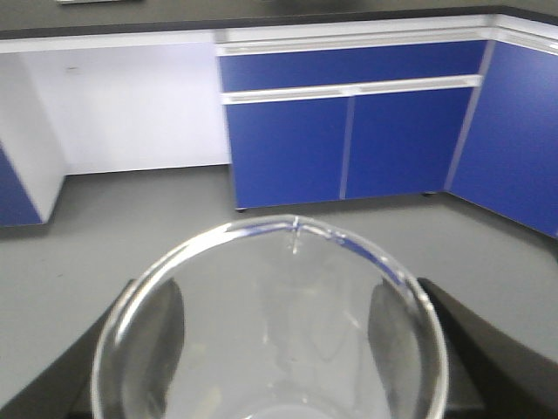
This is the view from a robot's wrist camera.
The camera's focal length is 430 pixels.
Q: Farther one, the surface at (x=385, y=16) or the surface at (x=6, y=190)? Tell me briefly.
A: Probably the surface at (x=6, y=190).
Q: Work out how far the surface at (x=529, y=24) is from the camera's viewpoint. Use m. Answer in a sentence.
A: The surface at (x=529, y=24) sits about 1.13 metres away.
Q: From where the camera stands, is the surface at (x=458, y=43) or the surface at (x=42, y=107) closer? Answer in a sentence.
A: The nearer one is the surface at (x=458, y=43).
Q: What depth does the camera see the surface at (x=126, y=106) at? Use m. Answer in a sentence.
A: Its depth is about 1.60 metres.
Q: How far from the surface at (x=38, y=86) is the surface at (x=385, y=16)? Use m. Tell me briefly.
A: About 1.19 metres apart.
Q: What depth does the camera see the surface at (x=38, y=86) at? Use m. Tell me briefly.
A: 1.52 metres.
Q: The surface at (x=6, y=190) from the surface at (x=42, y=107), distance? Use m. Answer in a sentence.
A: My estimate is 0.35 metres.
